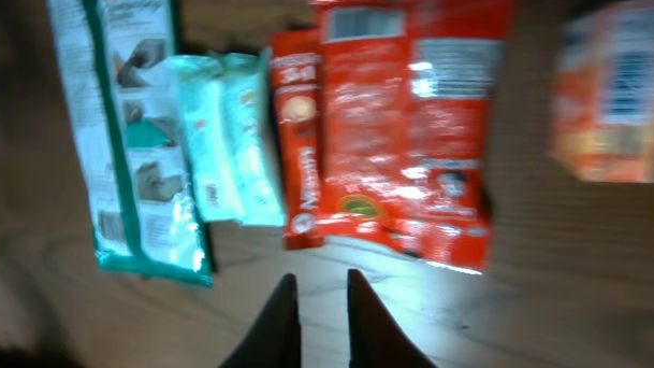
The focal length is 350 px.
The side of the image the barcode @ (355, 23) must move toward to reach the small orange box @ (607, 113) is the right.
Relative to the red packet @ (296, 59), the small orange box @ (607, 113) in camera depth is closer.
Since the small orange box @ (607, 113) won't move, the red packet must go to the right in the image to meet it.
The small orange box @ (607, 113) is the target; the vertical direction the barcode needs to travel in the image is down.
